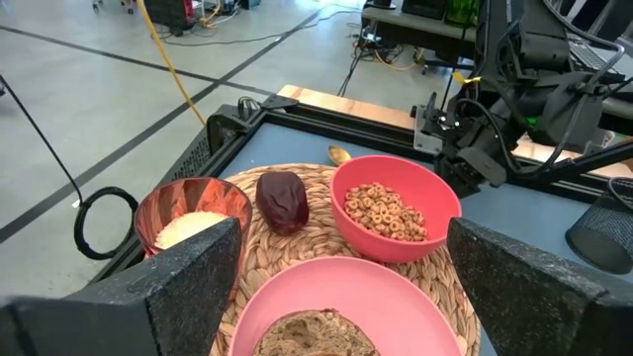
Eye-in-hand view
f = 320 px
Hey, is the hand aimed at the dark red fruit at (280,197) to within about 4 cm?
no
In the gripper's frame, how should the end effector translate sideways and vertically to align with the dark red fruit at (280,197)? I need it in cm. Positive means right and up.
-5.6, -8.9
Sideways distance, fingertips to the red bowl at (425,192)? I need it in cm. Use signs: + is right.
12.5
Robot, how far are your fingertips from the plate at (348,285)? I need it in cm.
24.3
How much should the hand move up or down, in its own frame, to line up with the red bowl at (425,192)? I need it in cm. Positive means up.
-9.7
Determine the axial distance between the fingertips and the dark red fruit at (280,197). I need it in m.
0.245
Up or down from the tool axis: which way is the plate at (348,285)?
down
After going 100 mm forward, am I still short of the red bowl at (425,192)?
yes
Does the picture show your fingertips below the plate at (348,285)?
no
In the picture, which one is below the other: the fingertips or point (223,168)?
the fingertips
